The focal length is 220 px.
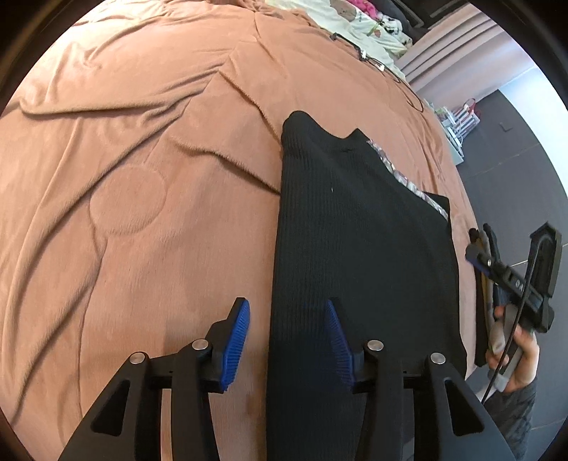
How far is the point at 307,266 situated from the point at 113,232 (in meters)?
0.12

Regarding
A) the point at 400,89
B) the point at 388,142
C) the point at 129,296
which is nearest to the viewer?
the point at 129,296

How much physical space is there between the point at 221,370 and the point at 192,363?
10 mm

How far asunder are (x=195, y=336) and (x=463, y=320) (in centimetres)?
43.9

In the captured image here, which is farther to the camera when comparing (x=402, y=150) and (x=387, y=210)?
(x=402, y=150)

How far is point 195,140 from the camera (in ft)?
0.46

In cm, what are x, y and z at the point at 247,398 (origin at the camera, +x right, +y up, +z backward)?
(-2.4, -9.4, -10.9)

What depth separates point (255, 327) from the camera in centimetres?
12.7

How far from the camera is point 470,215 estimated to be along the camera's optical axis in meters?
0.52

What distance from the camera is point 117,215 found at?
10.3cm

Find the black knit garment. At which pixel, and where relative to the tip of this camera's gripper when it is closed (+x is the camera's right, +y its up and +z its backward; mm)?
(358, 255), offset (54, 28, -25)

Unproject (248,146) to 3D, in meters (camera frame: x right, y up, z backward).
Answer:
(-0.030, 0.081, -0.162)

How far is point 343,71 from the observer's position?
0.33 m

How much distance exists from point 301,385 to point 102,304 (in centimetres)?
12.5

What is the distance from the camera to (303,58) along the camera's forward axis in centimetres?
27.6

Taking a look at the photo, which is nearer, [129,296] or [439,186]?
[129,296]

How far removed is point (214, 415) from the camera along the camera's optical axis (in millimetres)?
96

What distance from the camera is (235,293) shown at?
12.8cm
